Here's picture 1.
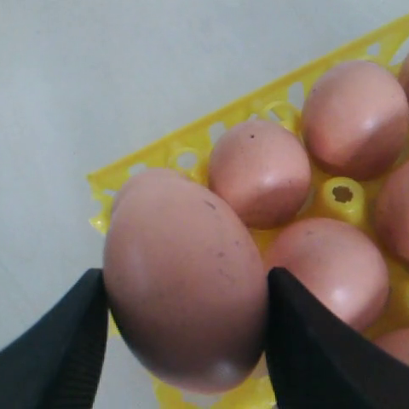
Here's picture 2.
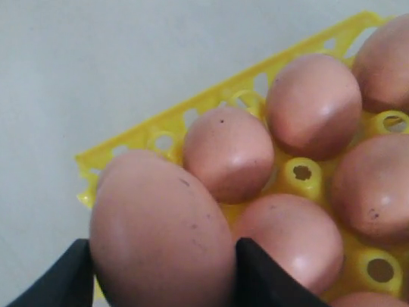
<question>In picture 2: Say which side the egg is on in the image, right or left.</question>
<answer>right</answer>
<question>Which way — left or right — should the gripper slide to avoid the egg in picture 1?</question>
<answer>left</answer>
